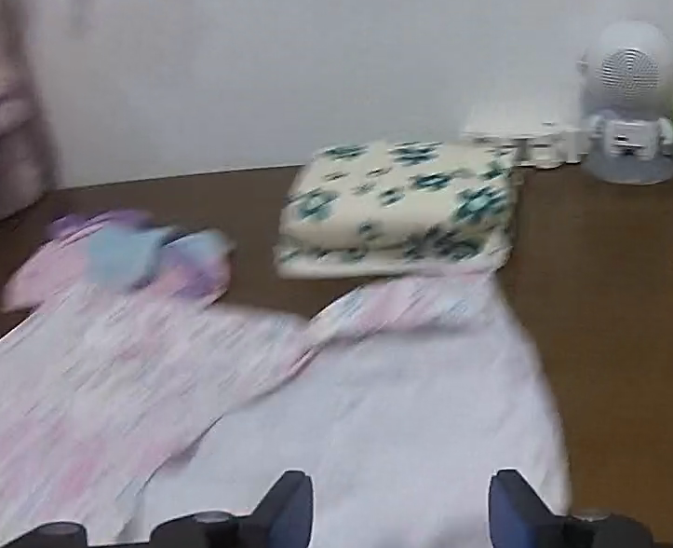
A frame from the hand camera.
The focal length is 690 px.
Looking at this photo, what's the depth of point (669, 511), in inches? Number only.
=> 10.2
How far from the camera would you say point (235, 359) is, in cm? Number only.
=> 40.3
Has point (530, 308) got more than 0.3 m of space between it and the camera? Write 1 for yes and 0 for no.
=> 1
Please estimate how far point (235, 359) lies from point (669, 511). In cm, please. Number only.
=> 25.2
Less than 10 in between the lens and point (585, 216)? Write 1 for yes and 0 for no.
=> 0
